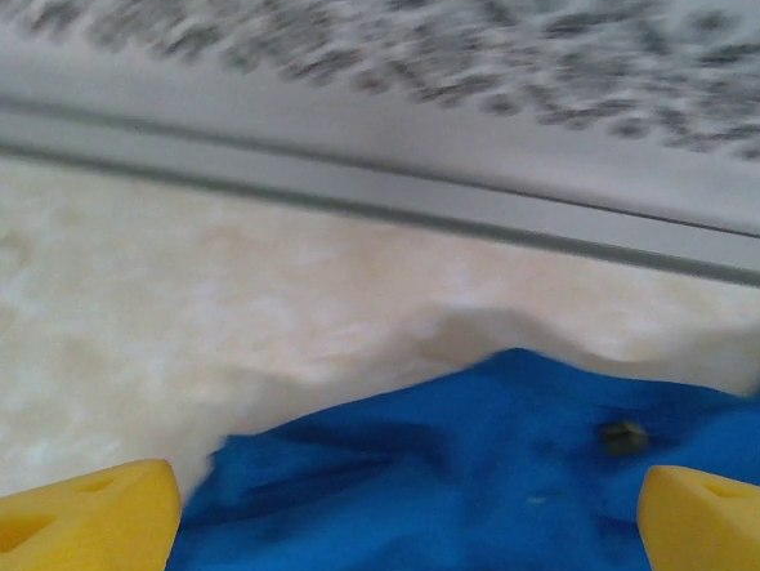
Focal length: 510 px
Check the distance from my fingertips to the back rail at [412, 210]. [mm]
181 millimeters
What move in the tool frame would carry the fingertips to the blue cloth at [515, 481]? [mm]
44 millimeters to the right, 83 millimeters down, 84 millimeters forward
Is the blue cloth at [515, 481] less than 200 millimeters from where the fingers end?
yes
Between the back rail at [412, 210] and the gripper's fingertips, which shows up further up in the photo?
the back rail at [412, 210]
